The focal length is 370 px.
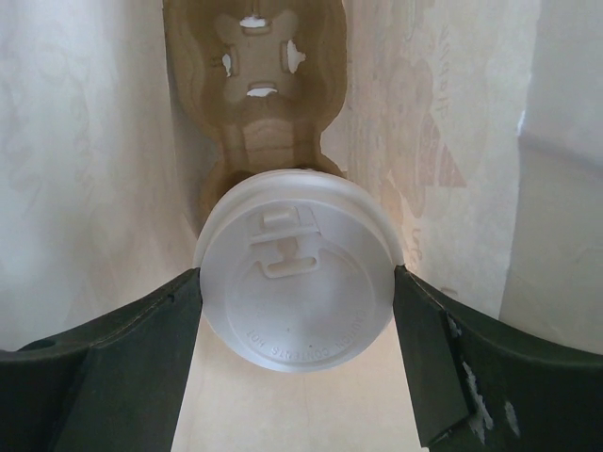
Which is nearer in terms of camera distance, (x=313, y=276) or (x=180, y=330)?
(x=180, y=330)

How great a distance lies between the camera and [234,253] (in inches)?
5.45

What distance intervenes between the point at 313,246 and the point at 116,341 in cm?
7.7

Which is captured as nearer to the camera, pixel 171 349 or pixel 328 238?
pixel 171 349

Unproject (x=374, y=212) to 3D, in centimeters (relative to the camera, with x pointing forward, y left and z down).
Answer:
(14.2, -2.8, -0.7)

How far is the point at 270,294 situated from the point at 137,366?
2.53 inches

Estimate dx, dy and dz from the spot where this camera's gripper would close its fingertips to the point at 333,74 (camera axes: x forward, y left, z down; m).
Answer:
(0.023, -0.016, -0.092)

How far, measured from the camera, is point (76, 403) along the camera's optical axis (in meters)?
0.065

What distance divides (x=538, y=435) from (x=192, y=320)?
0.347 feet

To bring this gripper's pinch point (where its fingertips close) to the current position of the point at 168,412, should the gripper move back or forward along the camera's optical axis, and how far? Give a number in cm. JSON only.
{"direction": "back", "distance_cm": 4.0}

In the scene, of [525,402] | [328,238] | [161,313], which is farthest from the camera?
[328,238]

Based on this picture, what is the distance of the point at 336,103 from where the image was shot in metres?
0.176

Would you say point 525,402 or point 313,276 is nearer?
point 525,402

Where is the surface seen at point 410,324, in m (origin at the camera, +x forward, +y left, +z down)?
(0.124, -0.036, 0.032)

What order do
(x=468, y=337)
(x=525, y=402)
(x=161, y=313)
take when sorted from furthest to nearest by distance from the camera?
(x=161, y=313) > (x=468, y=337) > (x=525, y=402)

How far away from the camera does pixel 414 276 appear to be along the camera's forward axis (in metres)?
0.134

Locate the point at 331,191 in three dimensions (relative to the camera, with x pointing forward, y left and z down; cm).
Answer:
(13.8, -1.1, -1.4)

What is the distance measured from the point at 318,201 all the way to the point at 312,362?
0.229ft

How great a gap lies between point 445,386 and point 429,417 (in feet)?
0.061

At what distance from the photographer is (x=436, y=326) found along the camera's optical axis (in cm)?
9.9

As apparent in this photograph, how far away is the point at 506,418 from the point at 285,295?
91mm

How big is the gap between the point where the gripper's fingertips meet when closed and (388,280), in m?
0.035

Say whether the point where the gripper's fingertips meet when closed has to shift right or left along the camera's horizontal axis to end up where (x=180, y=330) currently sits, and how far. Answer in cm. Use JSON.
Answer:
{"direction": "left", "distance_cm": 3.8}

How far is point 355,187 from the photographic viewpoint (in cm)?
14.3

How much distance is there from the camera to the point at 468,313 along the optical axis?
9.8 centimetres

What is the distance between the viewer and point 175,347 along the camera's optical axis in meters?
0.114

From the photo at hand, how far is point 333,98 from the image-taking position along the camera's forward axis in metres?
0.176
